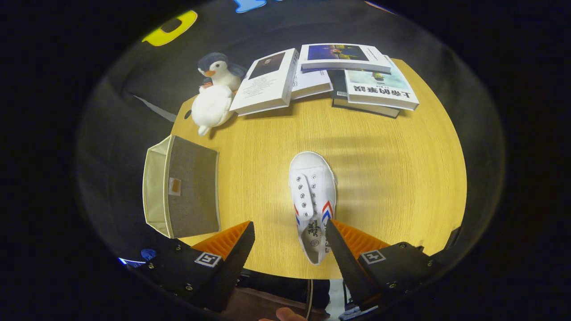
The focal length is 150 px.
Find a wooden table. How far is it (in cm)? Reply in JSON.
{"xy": [392, 178], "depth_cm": 25.3}
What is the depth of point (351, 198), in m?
0.28
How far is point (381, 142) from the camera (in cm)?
27.6
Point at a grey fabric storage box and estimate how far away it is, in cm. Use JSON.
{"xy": [183, 192], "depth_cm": 27.9}
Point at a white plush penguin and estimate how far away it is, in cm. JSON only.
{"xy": [213, 93], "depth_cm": 34.4}
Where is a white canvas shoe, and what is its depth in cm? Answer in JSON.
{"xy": [312, 201], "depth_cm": 24.7}
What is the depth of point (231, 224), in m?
0.35
